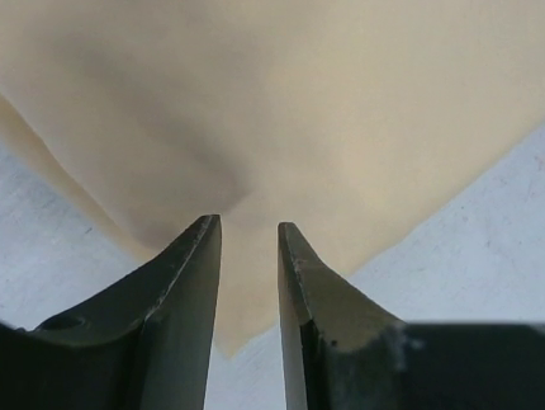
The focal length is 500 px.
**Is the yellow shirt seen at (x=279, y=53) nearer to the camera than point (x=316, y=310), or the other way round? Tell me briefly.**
Looks like point (x=316, y=310).

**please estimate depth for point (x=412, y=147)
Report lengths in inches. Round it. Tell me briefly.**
8 in, roughly.

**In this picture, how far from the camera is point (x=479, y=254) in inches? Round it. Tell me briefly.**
It's about 11 in away.

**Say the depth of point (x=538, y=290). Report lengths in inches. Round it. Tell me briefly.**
It's 12 in away.

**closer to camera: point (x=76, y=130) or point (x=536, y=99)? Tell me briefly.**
Going with point (x=76, y=130).

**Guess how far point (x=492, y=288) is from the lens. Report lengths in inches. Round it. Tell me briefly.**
12 in or so.

